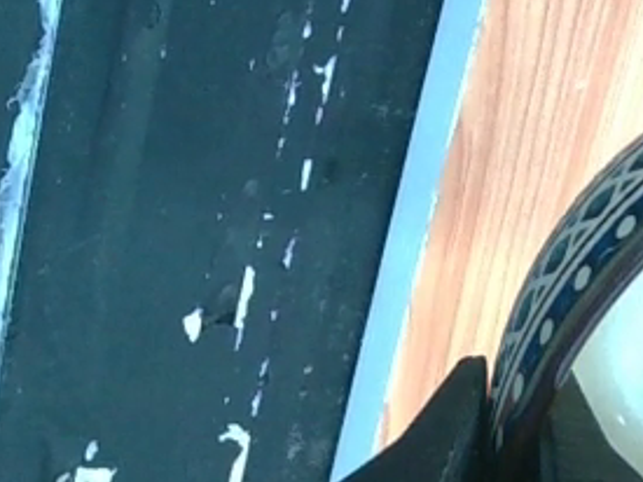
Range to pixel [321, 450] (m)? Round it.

0.27 meters.

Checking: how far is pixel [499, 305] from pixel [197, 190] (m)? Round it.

0.10 meters.

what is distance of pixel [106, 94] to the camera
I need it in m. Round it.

0.22 meters.

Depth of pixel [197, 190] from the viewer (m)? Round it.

0.23 meters.

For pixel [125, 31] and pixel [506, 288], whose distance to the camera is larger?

Pixel [506, 288].

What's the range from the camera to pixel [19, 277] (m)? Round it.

0.22 meters.

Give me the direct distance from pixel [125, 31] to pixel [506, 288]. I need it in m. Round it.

0.12 meters.

